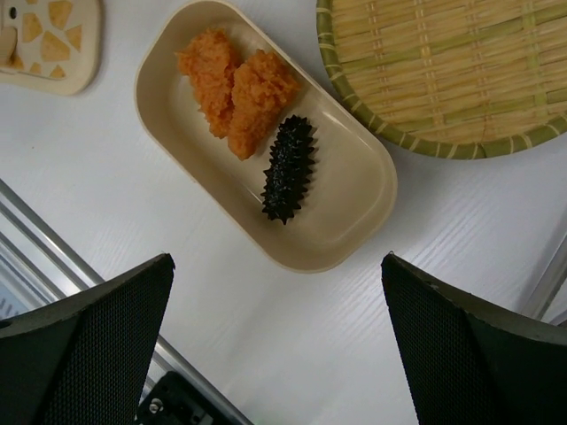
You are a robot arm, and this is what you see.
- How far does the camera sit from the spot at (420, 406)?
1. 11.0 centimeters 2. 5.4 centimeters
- 1
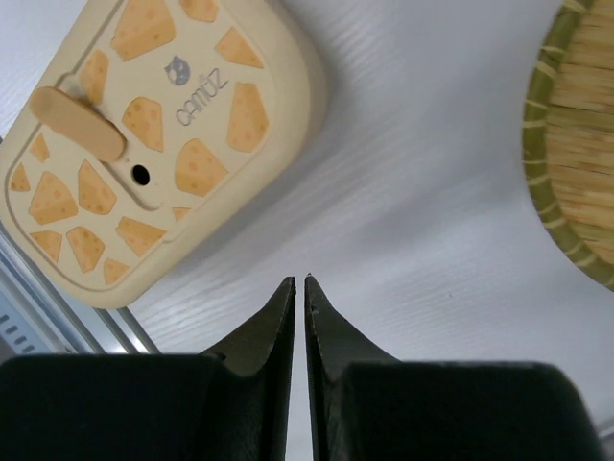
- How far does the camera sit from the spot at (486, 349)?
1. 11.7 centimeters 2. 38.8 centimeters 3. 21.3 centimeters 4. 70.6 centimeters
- 3
